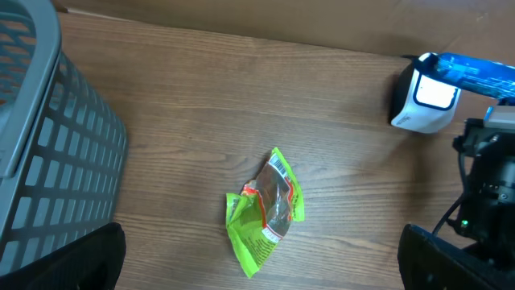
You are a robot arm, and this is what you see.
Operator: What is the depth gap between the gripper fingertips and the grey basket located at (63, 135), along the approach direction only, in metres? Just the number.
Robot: 0.180
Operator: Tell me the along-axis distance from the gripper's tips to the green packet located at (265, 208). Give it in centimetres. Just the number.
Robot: 25.1
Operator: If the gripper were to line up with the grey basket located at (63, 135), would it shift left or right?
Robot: left
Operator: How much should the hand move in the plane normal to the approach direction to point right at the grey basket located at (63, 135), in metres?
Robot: 0.207 to the left, then 0.039 down
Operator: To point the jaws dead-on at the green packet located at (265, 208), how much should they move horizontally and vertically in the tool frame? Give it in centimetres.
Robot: 1.1 to the right, then 19.3 down
